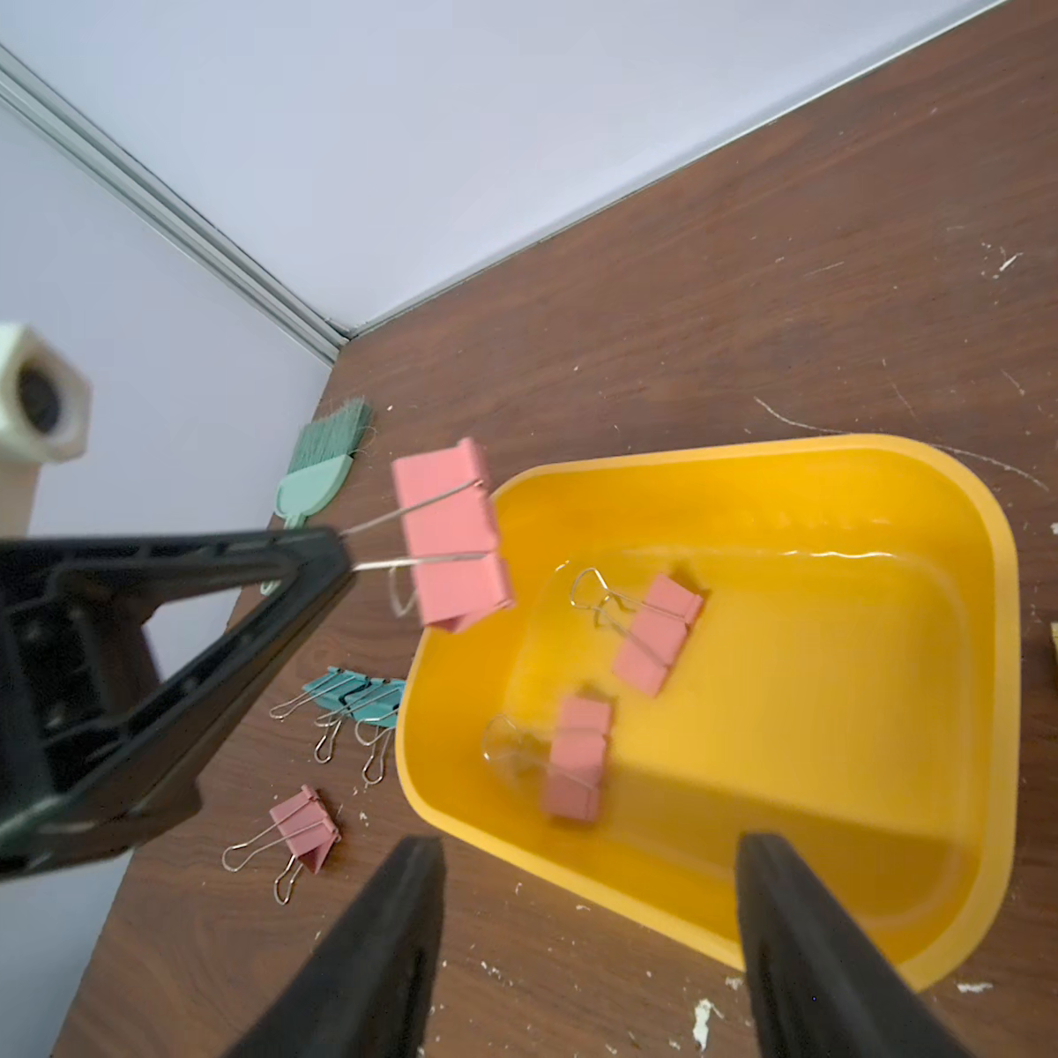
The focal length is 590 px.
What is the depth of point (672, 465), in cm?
26.2
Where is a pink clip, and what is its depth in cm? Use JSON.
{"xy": [463, 589], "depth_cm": 18.3}
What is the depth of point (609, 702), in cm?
30.3
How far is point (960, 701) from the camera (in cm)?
22.0
